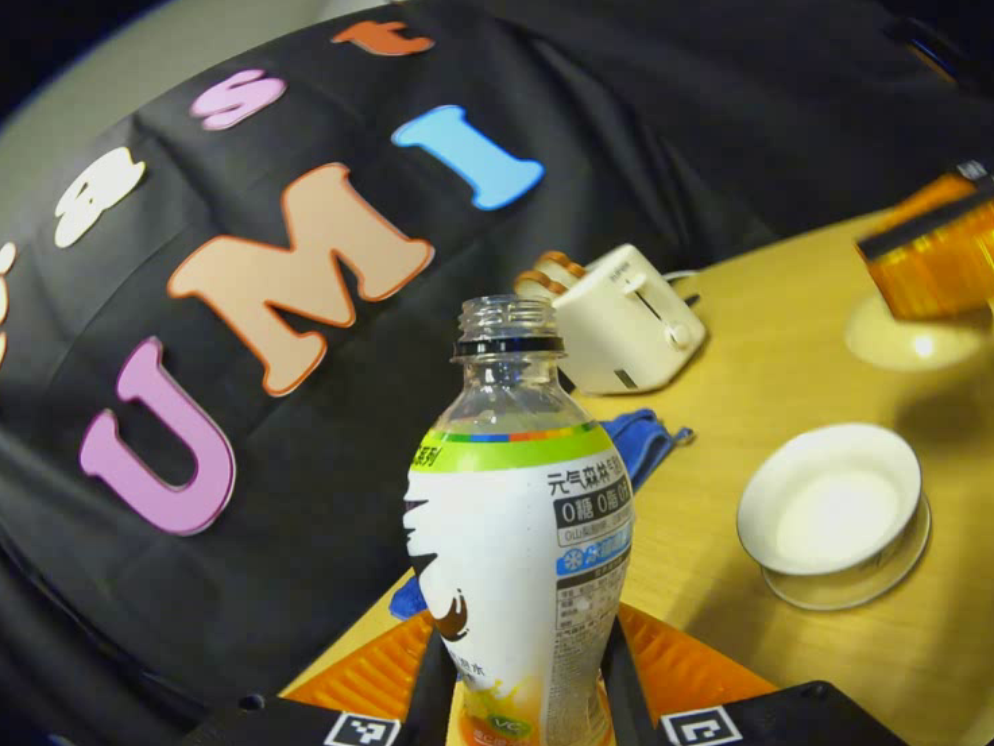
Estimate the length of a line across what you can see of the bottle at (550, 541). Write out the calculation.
Actual size ≈ 5.0 cm
Endpoints: (405, 526), (629, 550)
Size in pixels = √((629 − 405)² + (550 − 526)²) = 225 px
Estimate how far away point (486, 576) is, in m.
0.082
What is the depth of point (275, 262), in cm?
53.8
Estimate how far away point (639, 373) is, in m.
0.472
